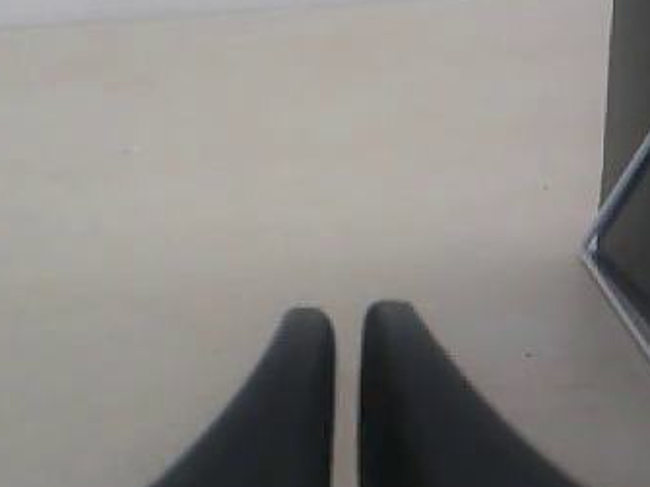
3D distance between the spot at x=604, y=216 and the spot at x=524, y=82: 192 mm
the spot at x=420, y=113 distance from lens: 552 mm
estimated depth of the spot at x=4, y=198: 499 mm
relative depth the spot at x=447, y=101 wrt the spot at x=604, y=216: 153 mm
